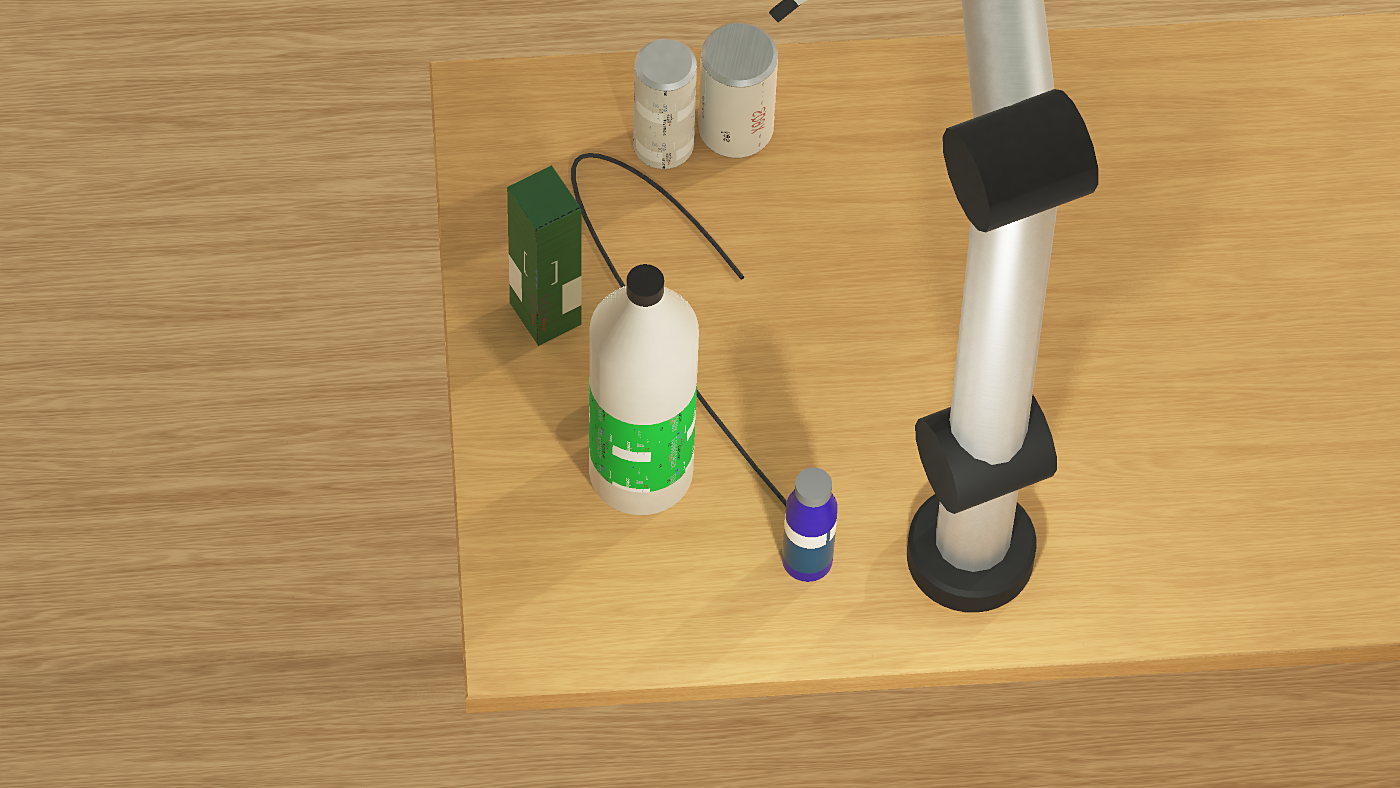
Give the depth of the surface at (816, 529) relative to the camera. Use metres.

4.20

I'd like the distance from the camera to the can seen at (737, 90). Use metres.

4.38

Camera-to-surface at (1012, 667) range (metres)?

4.24

